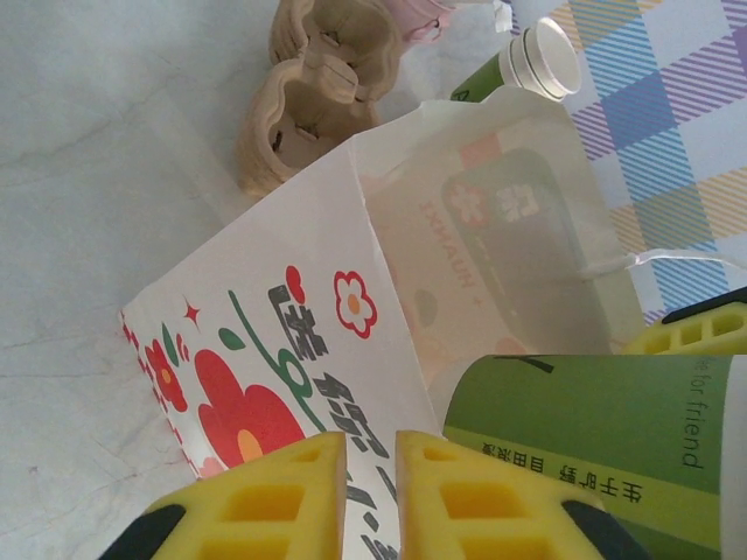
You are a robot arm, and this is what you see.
Lateral shift needed to align the end effector with the green cup?
I'd say 0.062 metres to the right.
pointing line of jaws within 0.028 metres of the cardboard carrier
Reply YES or NO.
NO
How far must the end effector move forward until its tips are level with the cardboard carrier?
Approximately 0.316 metres.
